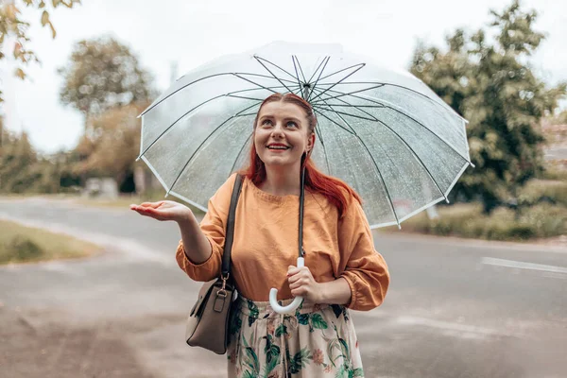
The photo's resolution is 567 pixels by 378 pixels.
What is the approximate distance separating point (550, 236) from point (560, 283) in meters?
5.32

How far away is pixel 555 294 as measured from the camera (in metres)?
7.35

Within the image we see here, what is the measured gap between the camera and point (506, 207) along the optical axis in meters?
14.8

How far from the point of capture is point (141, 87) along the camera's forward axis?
1895 inches

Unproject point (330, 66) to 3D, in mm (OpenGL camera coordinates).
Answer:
(190, 498, -2246)

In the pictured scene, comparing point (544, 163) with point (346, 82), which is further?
point (544, 163)

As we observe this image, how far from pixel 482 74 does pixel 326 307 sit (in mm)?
14288

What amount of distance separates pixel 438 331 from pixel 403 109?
3.91m

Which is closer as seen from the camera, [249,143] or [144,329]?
[249,143]

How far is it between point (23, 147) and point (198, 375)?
4502 centimetres

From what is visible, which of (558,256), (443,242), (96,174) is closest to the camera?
(558,256)

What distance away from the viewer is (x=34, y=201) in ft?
121

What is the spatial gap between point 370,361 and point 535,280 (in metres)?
4.53

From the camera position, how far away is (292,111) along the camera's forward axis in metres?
1.96

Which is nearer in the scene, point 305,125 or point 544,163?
point 305,125

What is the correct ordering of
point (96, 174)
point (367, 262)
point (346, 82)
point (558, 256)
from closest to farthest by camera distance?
point (367, 262) → point (346, 82) → point (558, 256) → point (96, 174)

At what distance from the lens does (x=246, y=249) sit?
1891 mm

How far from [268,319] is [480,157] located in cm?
1379

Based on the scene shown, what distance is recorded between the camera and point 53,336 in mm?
5383

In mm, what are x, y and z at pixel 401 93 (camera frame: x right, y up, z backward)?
(504, 411, -2363)

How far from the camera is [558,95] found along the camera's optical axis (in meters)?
13.9

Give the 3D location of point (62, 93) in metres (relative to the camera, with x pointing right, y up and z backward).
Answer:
(-19.70, 8.56, -49.25)

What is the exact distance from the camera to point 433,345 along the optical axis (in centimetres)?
521
